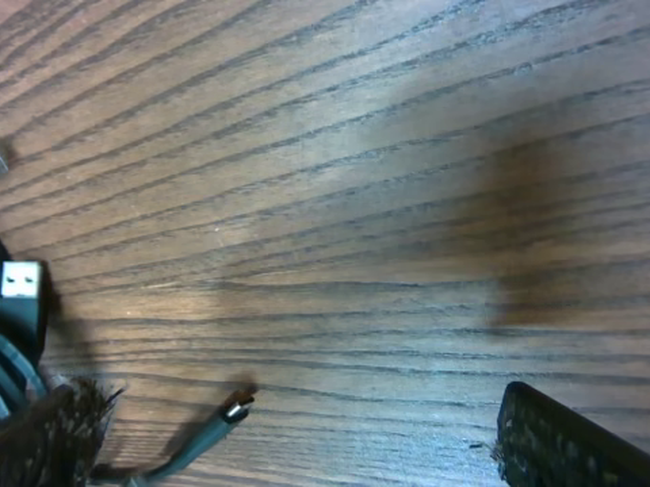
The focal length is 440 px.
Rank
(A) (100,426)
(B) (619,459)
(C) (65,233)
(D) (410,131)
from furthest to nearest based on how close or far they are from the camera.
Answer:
(C) (65,233) > (D) (410,131) > (A) (100,426) > (B) (619,459)

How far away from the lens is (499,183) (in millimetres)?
108

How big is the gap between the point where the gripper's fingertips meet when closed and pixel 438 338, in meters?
0.045

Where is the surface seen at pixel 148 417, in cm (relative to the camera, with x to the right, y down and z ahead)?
(-6.6, 6.5, 16.1)

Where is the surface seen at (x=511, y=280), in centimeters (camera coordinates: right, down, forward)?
(4.7, 0.9, 11.3)

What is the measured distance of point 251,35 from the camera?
0.116m

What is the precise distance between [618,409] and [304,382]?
0.277 ft

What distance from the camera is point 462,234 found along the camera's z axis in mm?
113

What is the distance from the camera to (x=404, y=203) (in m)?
0.115

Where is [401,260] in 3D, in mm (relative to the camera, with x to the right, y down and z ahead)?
(21, 5, 119)

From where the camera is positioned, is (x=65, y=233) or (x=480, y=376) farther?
(x=65, y=233)

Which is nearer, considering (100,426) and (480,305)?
(100,426)

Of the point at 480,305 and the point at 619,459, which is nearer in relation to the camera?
the point at 619,459

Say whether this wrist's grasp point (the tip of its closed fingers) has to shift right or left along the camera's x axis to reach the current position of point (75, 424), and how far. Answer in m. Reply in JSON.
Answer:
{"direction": "left", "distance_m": 0.041}

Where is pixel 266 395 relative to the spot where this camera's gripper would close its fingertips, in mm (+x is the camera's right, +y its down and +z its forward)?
(-15, 16, 49)

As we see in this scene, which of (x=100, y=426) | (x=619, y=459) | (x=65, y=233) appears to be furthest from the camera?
(x=65, y=233)

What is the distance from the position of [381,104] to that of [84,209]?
0.104 metres

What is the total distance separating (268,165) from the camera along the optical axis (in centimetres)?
12.3

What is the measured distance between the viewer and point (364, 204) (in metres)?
0.118

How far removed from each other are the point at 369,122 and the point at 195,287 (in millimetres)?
75

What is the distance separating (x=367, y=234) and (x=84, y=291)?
0.106m

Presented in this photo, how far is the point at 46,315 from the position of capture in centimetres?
16.2

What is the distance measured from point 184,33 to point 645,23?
110 millimetres

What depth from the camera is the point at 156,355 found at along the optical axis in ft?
0.500

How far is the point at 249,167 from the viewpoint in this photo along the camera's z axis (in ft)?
0.410

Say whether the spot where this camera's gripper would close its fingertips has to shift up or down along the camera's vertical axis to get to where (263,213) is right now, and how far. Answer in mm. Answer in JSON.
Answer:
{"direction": "up", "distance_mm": 43}
